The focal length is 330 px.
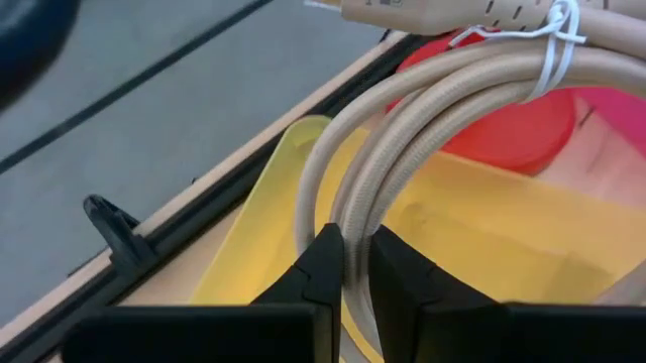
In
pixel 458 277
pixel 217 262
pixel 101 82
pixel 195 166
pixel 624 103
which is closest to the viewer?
pixel 217 262

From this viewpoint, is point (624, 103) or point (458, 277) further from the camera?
point (624, 103)

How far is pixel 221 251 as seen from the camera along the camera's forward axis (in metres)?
0.193

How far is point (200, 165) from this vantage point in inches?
53.40

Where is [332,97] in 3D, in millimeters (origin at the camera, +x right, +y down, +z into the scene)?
(7, -79, 295)

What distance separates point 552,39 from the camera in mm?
85

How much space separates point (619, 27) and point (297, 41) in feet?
5.652

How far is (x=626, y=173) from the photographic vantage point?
0.250m

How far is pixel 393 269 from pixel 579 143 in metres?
0.280

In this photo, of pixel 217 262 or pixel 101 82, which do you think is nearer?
pixel 217 262

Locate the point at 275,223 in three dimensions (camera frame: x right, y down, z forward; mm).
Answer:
(-36, 28, 237)

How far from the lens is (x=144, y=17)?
6.206ft

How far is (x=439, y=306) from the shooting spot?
57mm

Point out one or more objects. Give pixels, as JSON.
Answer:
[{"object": "white tie", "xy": [553, 45]}, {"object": "coiled beige cable", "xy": [404, 131]}]

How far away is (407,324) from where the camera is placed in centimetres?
6.4

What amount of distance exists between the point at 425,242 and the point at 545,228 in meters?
0.089

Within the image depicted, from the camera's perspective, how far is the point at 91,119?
1.556 m

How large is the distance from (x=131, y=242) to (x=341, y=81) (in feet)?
0.721
